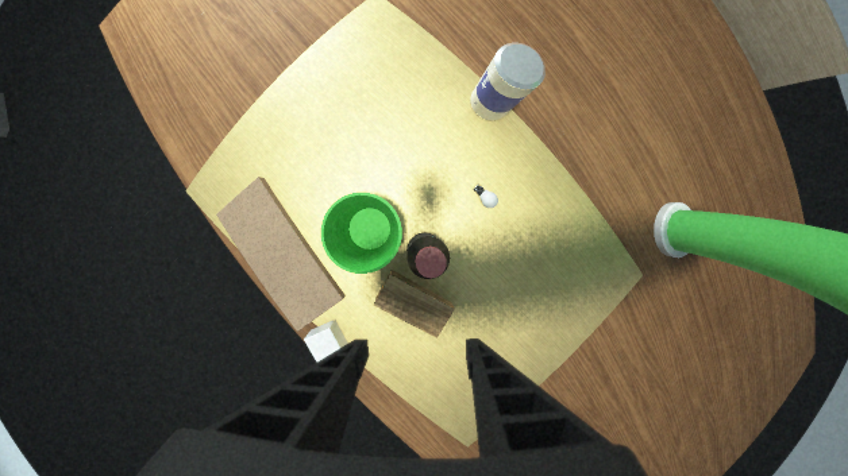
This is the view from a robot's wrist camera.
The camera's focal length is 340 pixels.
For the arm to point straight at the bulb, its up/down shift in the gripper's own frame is 1.9in up.
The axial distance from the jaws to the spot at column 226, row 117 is 11.7in.
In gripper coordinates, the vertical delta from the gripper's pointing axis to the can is 6.6in up.
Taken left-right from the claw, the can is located 2.9in right.
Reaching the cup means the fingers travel 3.5in left, 0.1in up and 11.7in forward.
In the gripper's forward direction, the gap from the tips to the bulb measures 11.9in.
